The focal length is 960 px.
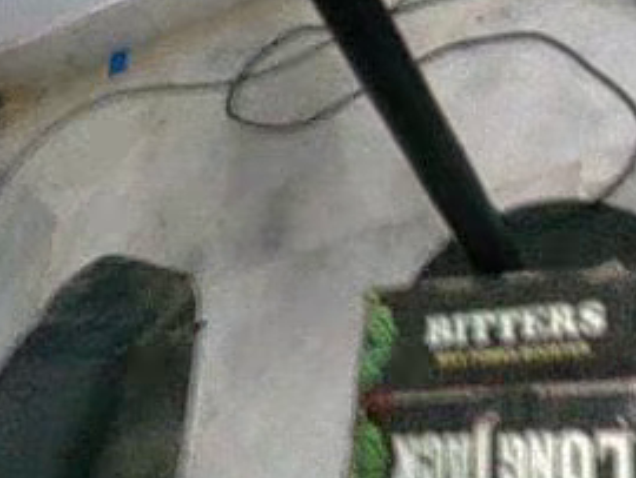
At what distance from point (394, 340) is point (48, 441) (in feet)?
2.12

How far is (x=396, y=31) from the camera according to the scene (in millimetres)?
579

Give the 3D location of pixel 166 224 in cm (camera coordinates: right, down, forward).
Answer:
(-17.5, -1.6, 111.9)

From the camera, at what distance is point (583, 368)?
2.058 ft

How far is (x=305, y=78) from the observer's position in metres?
1.16

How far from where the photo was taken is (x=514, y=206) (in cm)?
91.3

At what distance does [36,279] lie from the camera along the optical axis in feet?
3.83

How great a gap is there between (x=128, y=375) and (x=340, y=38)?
0.51 meters

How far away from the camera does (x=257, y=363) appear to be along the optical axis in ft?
3.10

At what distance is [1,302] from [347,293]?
1.534 ft

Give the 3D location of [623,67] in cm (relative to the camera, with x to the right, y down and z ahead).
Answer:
(30.3, -17.1, 94.0)

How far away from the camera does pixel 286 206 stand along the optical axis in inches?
41.23

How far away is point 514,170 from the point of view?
3.061 ft

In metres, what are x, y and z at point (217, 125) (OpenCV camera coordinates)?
(-0.122, -0.138, 1.180)

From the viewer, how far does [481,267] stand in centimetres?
72.8

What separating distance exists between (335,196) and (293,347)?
0.18m
